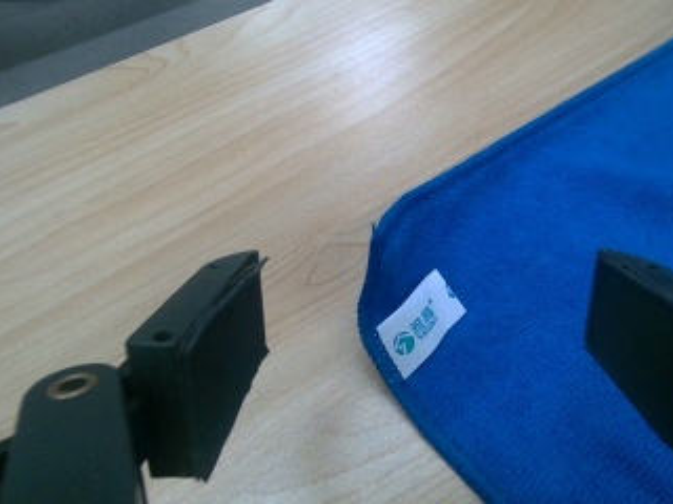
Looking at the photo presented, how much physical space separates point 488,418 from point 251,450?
78mm

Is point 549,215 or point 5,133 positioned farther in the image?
point 5,133

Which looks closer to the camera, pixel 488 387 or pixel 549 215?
pixel 488 387

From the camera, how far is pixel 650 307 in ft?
0.246

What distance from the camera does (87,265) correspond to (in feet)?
0.641

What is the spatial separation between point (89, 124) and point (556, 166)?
23.0 centimetres

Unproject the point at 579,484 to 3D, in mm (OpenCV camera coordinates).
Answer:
(75, 72, 134)

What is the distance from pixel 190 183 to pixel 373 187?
8.4cm

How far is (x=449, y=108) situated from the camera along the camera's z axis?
22.9 centimetres

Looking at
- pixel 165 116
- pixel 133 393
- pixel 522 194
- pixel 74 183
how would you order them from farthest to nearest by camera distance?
1. pixel 165 116
2. pixel 74 183
3. pixel 522 194
4. pixel 133 393

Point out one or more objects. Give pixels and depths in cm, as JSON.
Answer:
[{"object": "cloth", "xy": [657, 158], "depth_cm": 19.6}, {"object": "white label", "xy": [419, 322], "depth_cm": 15.7}]

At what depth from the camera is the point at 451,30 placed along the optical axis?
0.264 meters

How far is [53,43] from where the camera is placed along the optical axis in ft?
4.280

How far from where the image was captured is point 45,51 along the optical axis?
1.284 metres

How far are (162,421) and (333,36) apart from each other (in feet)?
0.824

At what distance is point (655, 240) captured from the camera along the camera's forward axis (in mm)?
175

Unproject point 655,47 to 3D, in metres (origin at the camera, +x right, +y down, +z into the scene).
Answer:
(0.182, -0.117, 0.244)

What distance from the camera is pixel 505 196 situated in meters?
0.193
